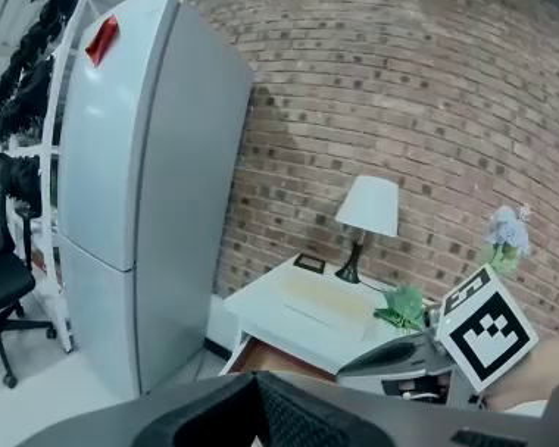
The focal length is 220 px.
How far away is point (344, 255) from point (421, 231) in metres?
0.327

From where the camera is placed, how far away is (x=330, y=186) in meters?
0.951

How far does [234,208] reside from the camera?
3.610 ft

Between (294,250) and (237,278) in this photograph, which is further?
(237,278)

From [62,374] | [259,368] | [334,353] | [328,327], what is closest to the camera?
[334,353]

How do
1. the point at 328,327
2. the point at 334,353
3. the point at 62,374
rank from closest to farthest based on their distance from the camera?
the point at 334,353
the point at 328,327
the point at 62,374

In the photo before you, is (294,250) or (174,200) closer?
(174,200)

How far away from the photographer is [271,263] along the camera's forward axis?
1.054 meters

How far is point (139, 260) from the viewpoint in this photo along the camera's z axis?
0.596 metres

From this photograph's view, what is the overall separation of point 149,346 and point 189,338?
31.1 cm

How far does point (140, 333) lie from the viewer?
64.1cm

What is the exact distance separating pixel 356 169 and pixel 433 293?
0.602 m

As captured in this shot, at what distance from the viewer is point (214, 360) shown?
1.074 m

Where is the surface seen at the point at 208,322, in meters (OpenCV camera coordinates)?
(-0.409, 0.571, 1.152)

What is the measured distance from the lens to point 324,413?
5.6cm

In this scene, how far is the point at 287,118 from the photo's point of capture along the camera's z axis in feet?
3.249

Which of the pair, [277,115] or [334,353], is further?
[277,115]

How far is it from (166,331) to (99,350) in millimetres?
334

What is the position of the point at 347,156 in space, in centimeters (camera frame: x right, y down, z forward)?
(28.2, -27.9, 92.2)

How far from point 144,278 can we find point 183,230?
0.229 m

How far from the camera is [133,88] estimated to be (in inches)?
18.92

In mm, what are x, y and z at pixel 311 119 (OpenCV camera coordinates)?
(141, -451, 960)

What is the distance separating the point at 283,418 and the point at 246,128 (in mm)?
1138
